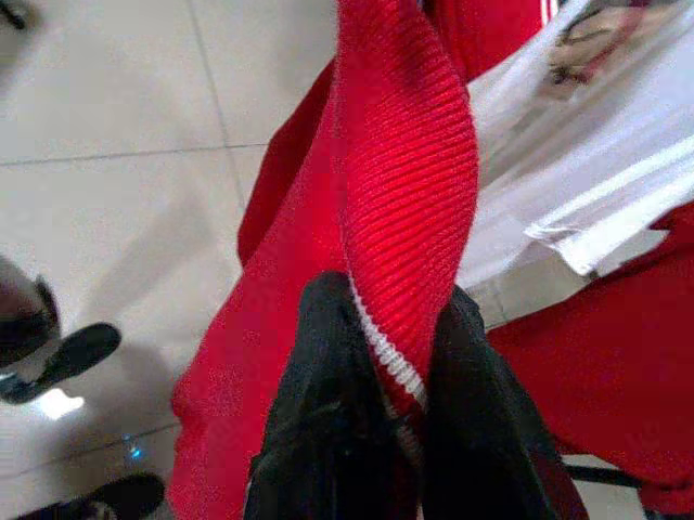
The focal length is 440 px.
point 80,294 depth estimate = 730 millimetres.
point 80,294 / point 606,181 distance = 783 millimetres.
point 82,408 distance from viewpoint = 681 millimetres.
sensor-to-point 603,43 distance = 450 millimetres.
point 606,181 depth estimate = 444 millimetres.
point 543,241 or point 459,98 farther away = Point 543,241.
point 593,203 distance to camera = 463 millimetres.
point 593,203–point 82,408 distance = 771 millimetres.
